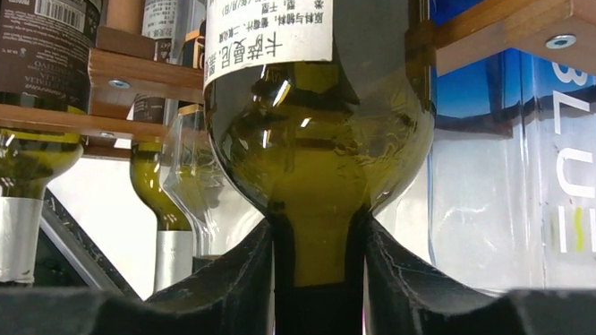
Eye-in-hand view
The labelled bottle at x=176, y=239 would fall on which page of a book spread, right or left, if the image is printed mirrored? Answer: right
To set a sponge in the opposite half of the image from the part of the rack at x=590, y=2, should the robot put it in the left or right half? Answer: left
